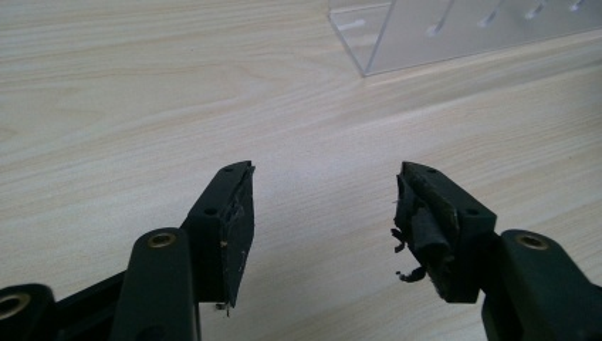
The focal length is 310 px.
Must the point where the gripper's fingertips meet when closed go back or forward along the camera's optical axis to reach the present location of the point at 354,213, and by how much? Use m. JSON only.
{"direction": "forward", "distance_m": 0.048}

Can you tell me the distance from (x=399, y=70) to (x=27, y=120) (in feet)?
0.747

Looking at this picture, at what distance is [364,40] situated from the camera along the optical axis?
22.1 cm

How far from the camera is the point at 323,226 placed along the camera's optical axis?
157 mm

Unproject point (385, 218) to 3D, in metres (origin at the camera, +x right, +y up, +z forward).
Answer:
(0.044, -0.025, 0.162)

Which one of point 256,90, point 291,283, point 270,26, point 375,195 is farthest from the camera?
point 270,26

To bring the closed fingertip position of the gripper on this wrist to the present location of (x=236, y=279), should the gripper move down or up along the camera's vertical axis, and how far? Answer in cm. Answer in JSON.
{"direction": "down", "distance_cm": 2.1}

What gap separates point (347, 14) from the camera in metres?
0.229

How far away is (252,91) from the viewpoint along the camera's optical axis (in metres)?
0.193

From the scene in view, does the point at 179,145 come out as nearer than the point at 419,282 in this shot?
No

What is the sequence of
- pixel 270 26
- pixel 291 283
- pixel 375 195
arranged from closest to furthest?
pixel 291 283 < pixel 375 195 < pixel 270 26

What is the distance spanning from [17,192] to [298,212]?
138 millimetres

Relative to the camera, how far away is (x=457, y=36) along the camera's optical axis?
7.81 inches

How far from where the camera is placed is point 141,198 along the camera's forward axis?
0.155m

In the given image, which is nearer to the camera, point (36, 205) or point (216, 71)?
point (36, 205)

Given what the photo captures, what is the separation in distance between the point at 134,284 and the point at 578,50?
330 millimetres

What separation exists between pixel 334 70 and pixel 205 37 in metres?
0.091

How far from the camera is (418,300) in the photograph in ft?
0.475

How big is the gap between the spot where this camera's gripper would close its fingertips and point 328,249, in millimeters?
50

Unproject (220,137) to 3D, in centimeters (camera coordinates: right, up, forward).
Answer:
(-4.6, 1.9, 17.6)

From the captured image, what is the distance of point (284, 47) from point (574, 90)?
0.209m

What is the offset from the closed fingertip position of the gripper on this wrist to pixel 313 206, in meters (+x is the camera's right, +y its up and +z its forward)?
(-0.003, -0.011, 0.048)

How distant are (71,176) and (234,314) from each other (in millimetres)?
109

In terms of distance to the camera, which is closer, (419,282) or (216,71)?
(419,282)

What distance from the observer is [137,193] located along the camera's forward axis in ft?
0.510

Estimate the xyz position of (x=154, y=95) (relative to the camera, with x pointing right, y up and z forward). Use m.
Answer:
(-0.088, 0.045, 0.184)

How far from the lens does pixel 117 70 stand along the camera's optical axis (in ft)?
0.622
